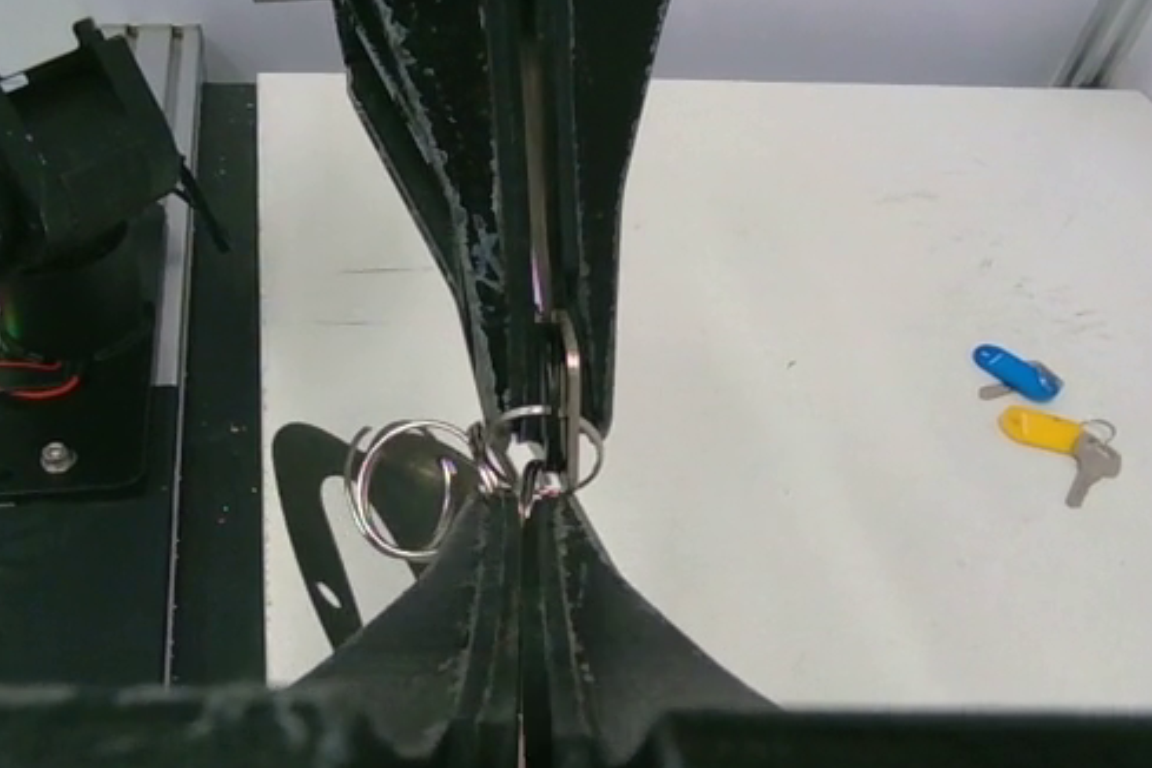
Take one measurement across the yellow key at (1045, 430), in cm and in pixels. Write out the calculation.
Actual span ≈ 4.1 cm
Edge pixels: (999, 419), (1076, 438)
Span in pixels = √((1076 - 999)² + (438 - 419)²) = 79 px
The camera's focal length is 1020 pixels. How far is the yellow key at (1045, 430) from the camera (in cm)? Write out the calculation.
Depth = focal length · actual span / span in pixels = 1020 · 4.1 / 79 = 52.9 cm
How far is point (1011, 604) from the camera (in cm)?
44.9
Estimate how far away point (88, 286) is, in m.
0.45
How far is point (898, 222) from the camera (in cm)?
64.7
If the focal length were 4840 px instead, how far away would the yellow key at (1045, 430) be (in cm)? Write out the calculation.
Depth = focal length · actual span / span in pixels = 4840 · 4.1 / 79 = 251.2 cm
